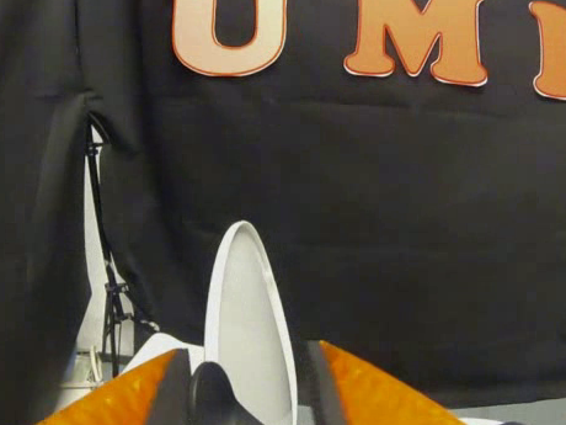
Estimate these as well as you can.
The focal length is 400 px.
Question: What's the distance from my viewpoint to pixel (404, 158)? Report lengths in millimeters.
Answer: 1046 mm

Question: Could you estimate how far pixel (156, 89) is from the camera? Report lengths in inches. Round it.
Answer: 43 in

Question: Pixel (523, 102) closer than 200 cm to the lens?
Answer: yes

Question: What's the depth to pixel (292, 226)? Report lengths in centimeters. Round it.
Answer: 114 cm

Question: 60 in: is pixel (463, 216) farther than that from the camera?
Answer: no

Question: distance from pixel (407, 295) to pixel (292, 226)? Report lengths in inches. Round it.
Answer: 17 in

